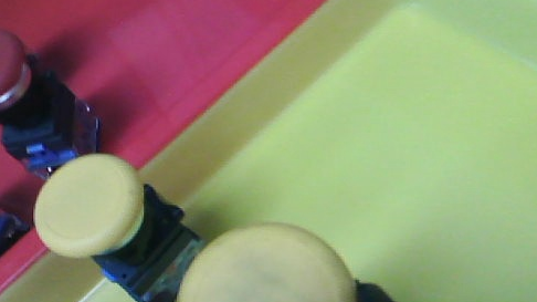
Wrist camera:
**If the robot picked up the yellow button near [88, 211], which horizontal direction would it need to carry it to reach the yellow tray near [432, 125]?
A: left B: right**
B

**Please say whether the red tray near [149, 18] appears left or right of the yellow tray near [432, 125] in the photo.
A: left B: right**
A

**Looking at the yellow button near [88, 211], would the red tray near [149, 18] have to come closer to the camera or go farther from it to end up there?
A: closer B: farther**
A

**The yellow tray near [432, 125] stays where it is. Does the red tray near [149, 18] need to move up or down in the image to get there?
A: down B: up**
A

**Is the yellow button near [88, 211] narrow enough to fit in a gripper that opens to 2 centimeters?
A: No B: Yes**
A

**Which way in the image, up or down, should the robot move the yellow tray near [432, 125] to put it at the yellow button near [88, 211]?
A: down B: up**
A

